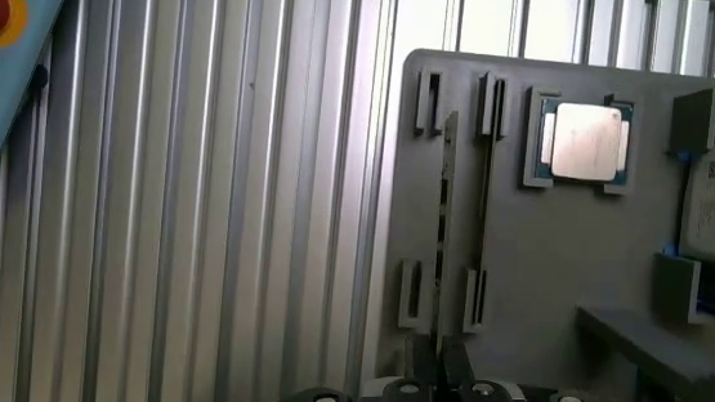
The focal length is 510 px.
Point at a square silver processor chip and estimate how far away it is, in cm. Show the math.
Location: (589, 130)
Edge pixels: (583, 179), (590, 105)
Span in pixels = sqrt((590 - 583)**2 + (179 - 105)**2) = 74 px
True span ~ 4.2 cm
Distance from the camera = focal length * true span / span in pixels = 510 * 4.2 / 74 = 28.9 cm
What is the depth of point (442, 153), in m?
0.299
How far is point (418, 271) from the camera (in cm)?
29.6
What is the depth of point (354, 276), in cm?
30.7
